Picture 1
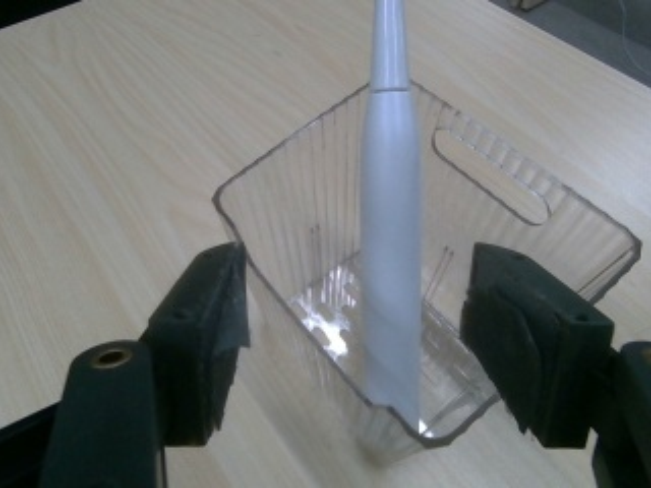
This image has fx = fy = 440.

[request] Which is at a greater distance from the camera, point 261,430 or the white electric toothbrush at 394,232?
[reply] Point 261,430
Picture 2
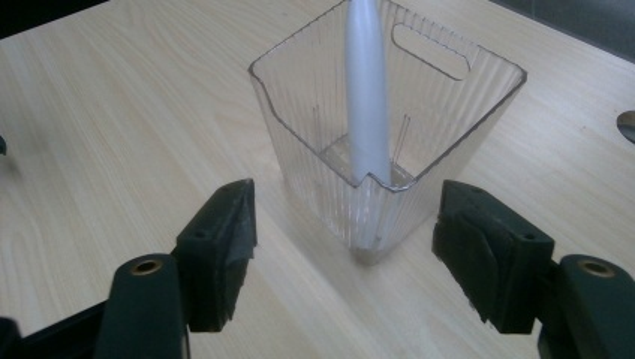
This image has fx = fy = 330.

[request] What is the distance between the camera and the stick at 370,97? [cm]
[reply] ~17.8 cm
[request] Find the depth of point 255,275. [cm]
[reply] ~22.0 cm
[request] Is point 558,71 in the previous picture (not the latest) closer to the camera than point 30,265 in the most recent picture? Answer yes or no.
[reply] No
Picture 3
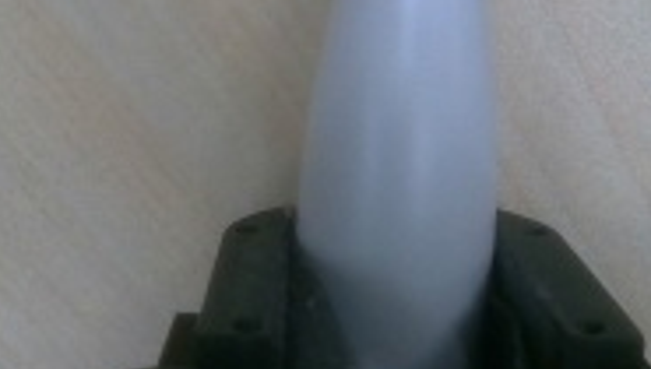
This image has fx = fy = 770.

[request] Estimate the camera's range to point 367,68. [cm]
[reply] ~7.7 cm
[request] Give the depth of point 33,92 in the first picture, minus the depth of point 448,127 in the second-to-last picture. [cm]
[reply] 14.9 cm
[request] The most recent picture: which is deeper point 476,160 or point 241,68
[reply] Point 241,68
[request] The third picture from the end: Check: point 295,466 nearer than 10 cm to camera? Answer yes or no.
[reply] No
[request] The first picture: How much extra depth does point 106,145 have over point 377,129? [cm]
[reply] ~15.8 cm
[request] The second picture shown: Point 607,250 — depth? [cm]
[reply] ~22.3 cm
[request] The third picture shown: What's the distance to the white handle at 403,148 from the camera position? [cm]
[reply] ~7.7 cm
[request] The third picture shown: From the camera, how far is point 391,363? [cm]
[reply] ~8.0 cm
